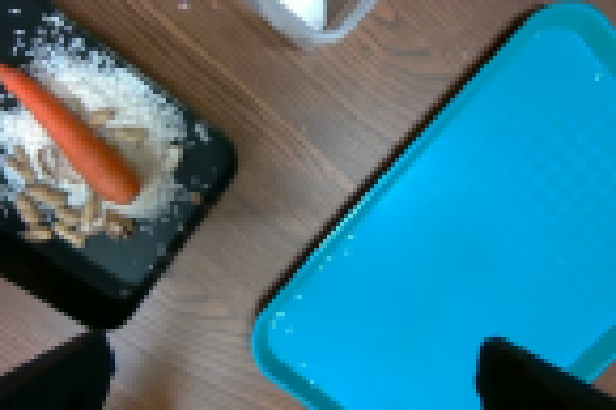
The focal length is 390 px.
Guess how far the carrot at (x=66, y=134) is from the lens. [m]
0.276 m

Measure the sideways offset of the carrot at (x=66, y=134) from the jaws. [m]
0.166 m left

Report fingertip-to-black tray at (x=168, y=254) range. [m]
0.256 m

